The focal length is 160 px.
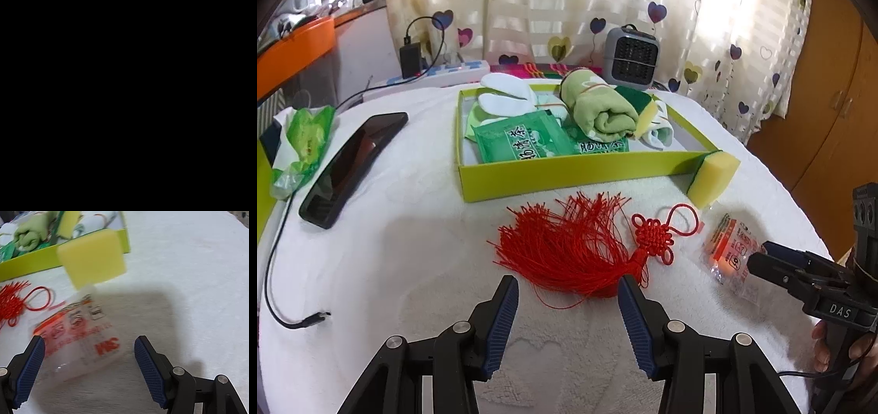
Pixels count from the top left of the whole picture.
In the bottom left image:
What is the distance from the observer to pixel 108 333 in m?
0.122

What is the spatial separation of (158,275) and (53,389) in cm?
14.6

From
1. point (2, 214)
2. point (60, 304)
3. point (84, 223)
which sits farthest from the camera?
point (2, 214)

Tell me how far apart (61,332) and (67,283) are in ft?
0.250

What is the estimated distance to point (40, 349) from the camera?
98 millimetres

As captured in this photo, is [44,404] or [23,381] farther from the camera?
[44,404]

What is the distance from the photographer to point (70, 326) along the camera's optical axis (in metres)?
0.127

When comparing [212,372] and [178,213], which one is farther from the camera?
[178,213]

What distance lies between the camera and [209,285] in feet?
0.493

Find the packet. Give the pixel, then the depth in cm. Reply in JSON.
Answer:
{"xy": [84, 331], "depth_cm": 12.2}

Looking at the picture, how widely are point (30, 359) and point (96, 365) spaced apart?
49 millimetres

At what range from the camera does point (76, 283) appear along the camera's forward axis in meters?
0.165

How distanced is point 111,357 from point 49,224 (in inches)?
8.52

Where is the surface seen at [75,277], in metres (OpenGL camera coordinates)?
(-0.050, 0.035, -0.158)

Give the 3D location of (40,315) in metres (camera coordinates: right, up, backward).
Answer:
(-0.088, -0.005, -0.157)

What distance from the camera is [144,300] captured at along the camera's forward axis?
0.151m

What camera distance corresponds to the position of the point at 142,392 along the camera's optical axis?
10.7 cm

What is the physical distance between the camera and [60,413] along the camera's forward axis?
100 mm
